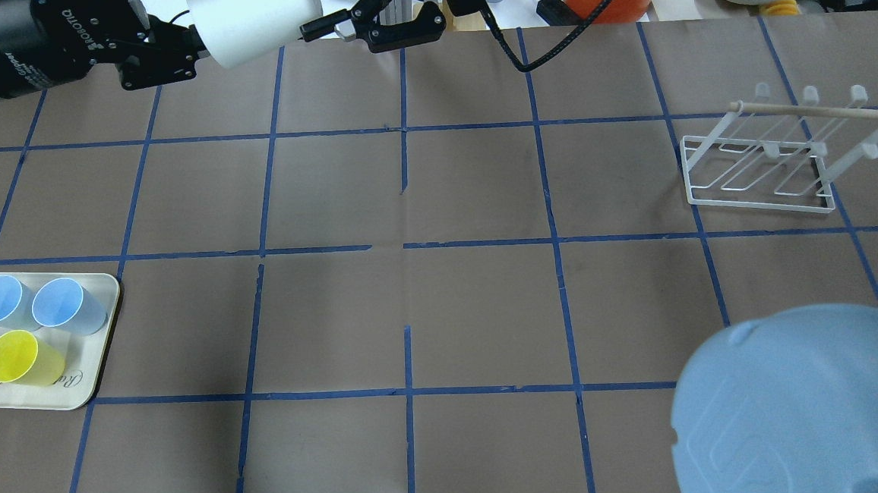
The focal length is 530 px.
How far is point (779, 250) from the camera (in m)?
0.84
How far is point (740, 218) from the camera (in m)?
0.87
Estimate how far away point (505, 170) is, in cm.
93.6
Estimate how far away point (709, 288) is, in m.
0.83
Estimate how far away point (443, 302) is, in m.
0.84
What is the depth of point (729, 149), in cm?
91.4
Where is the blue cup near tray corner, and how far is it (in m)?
(61, 303), 0.831 m
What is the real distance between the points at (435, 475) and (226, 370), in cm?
34.7
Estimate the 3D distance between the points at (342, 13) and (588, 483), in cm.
66.4
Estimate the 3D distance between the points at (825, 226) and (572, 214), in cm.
40.3
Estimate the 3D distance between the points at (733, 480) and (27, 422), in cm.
91.4
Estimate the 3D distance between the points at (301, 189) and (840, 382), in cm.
83.4
